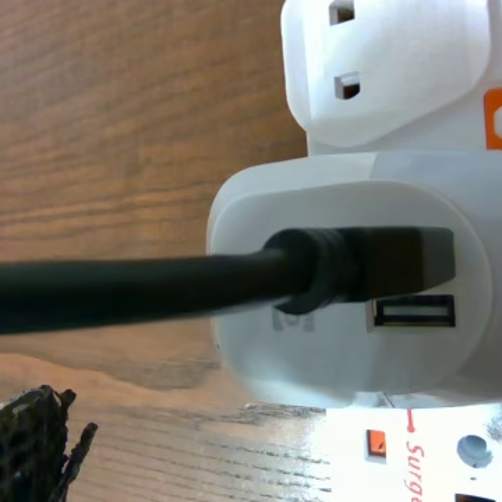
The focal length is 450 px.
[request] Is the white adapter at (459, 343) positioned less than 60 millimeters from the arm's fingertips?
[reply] yes
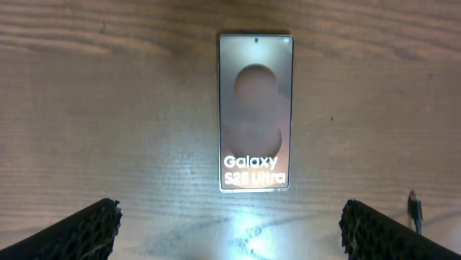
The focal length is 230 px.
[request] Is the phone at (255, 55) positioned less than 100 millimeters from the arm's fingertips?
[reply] no
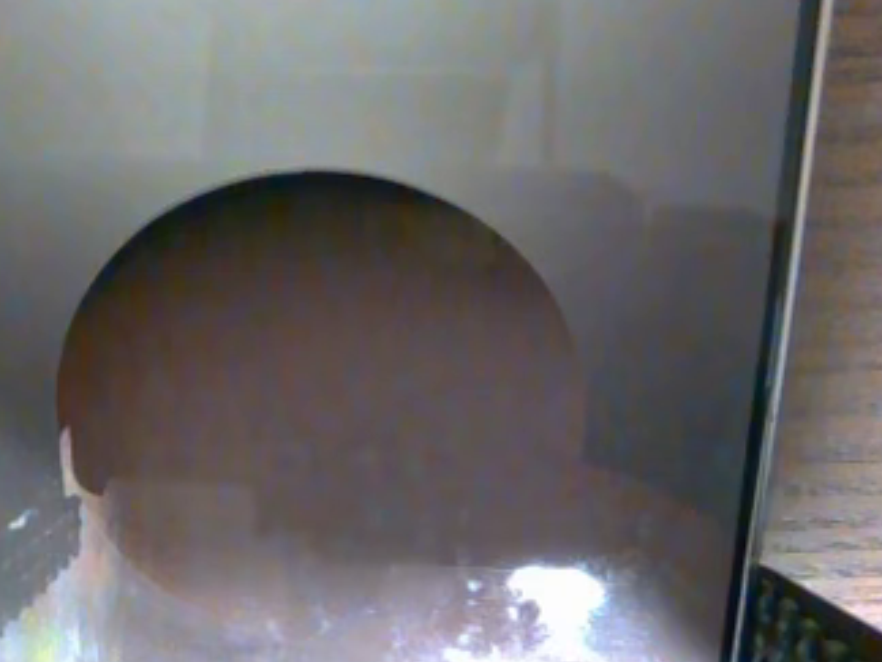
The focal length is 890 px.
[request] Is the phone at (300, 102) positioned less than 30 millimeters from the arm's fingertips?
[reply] no
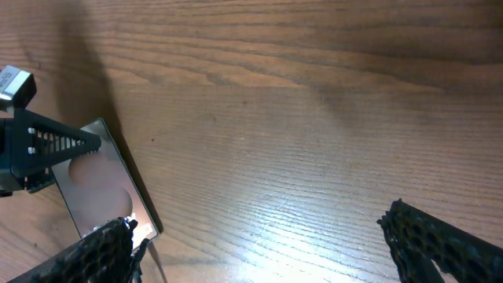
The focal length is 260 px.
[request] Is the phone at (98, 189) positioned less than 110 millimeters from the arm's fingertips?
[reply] no
